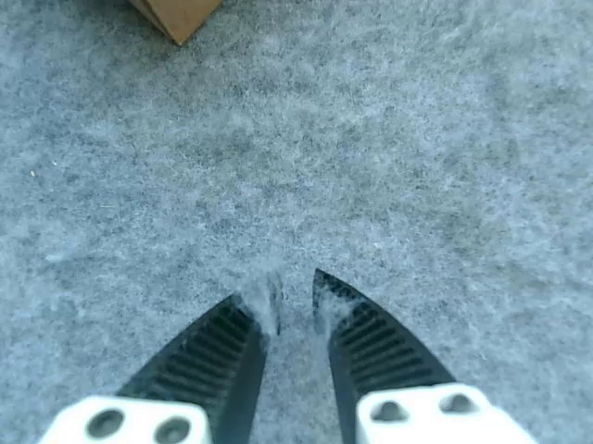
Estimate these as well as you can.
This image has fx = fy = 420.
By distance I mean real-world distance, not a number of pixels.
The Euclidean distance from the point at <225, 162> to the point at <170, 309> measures 0.05 metres.
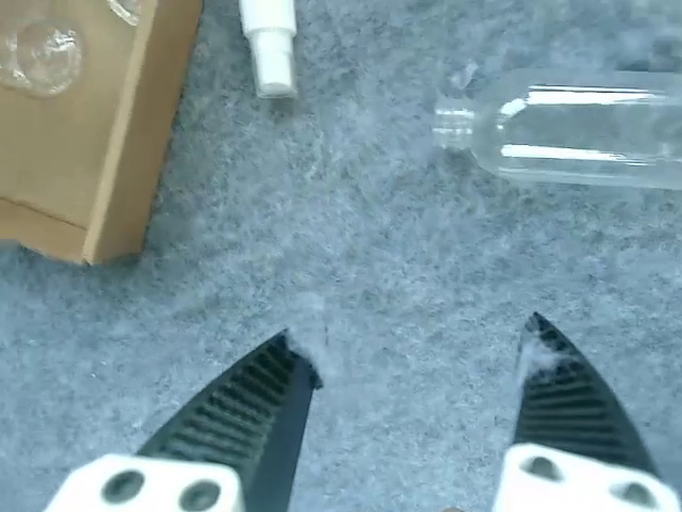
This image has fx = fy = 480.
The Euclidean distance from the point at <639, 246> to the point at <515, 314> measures 0.06 metres.
